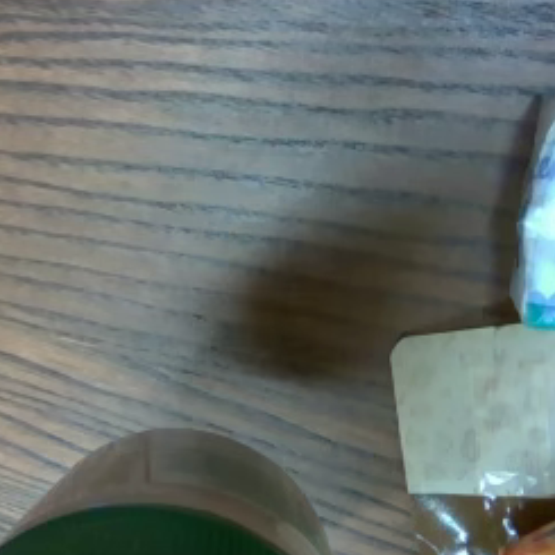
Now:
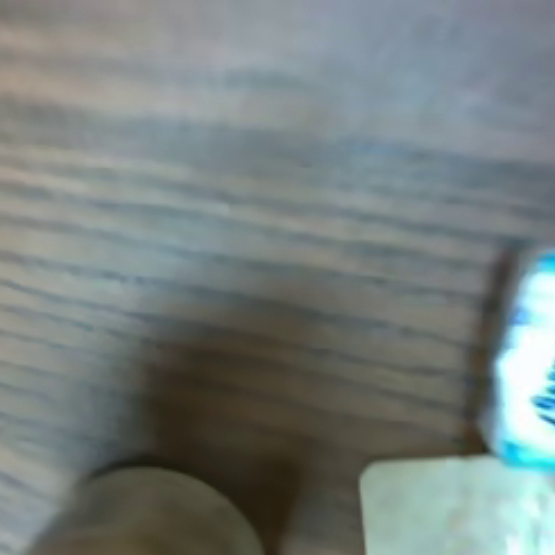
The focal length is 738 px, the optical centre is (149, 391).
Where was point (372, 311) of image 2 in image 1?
[395, 180]
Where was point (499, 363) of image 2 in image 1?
[524, 222]
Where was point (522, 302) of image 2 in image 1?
[546, 153]
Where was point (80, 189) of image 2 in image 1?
[95, 80]
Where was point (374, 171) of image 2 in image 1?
[390, 29]
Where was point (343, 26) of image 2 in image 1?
out of view
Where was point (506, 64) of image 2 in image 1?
out of view
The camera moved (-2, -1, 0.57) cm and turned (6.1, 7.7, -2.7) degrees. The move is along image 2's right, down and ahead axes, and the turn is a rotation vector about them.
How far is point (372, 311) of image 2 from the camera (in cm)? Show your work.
Same point in image 1: (395, 180)
Lens distortion: small
With the camera's turn undone = (395, 180) rotated by (-6.1, -7.7, 2.7) degrees = (292, 277)
Disparity in x = 292 - 372 = -80 px
Pixels from centre = 292 - 149 = 143 px
Depth = (focal length * move right - pixels from centre * move ahead) / disparity = (738 * (-2) - 143 * 0.57) / (-80) = (-1476 - 81.51) / (-80) = -1557.51 / (-80) = 19.5 cm
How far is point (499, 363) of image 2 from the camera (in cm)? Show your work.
Same point in image 1: (524, 222)
Lens distortion: small
With the camera's turn undone = (524, 222) rotated by (-6.1, -7.7, 2.7) degrees = (407, 324)
Disparity in x = 407 - 499 = -92 px
Pixels from centre = 407 - 149 = 258 px
Depth = (focal length * move right - pixels from centre * move ahead) / disparity = (738 * (-2) - 258 * 0.57) / (-92) = (-1476 - 147.06) / (-92) = -1623.06 / (-92) = 17.6 cm
